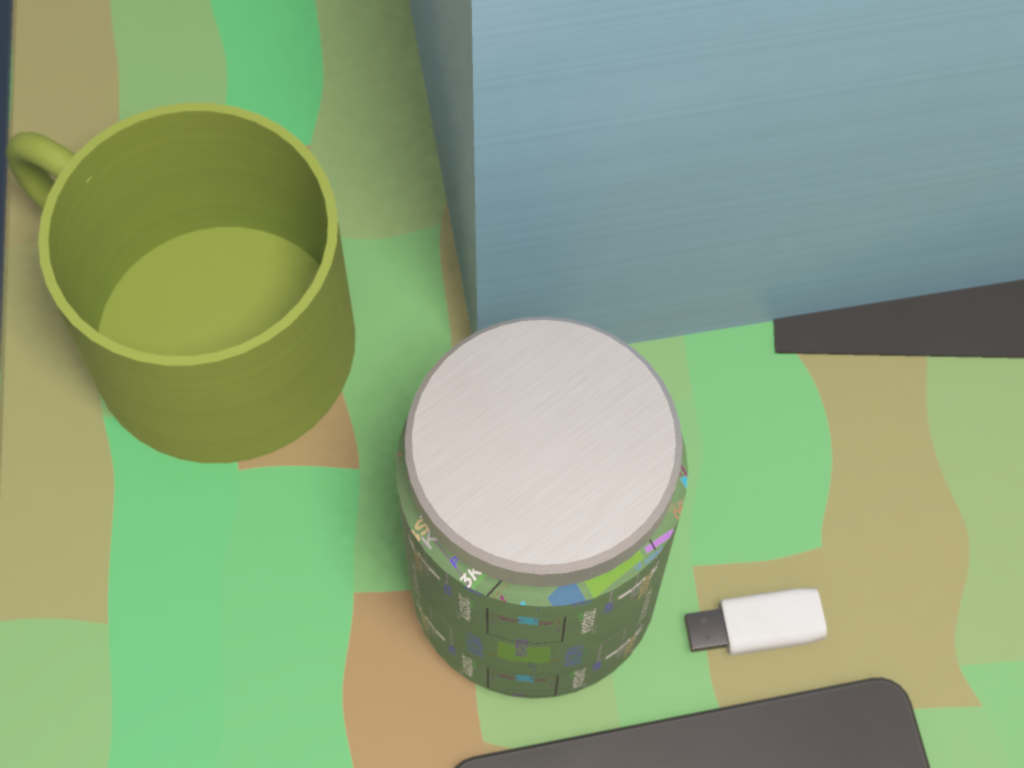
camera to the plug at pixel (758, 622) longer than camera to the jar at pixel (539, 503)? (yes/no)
Yes
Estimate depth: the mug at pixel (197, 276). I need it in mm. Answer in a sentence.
I'd estimate 644 millimeters.
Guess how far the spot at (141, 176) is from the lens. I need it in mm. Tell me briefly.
Approximately 607 millimeters.
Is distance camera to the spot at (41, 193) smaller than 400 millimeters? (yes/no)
No
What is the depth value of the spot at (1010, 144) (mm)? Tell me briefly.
Approximately 556 millimeters.
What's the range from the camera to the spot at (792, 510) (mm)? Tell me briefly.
About 616 millimeters.
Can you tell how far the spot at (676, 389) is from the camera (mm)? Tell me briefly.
Around 633 millimeters.
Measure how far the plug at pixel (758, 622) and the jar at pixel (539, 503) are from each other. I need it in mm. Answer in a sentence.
My estimate is 137 millimeters.
